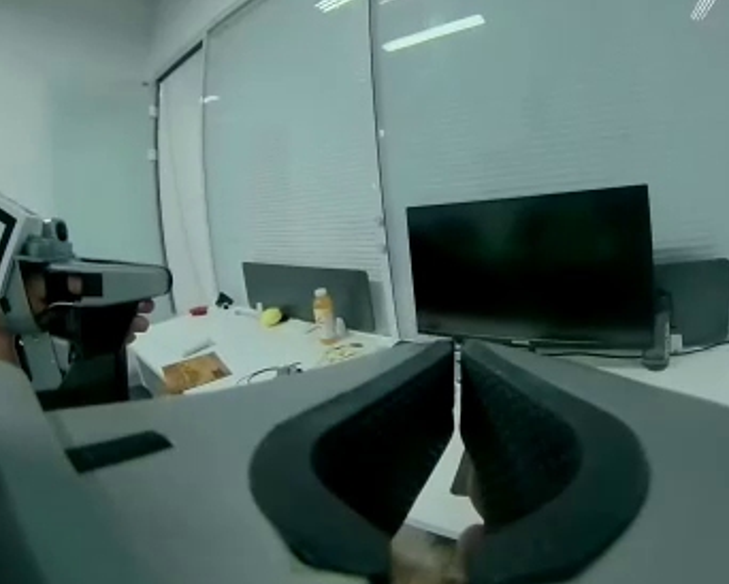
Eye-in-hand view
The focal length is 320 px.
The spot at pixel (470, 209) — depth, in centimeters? 74.2 centimetres
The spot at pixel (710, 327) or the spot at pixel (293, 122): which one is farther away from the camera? the spot at pixel (293, 122)
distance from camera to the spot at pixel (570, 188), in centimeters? 70.5 centimetres
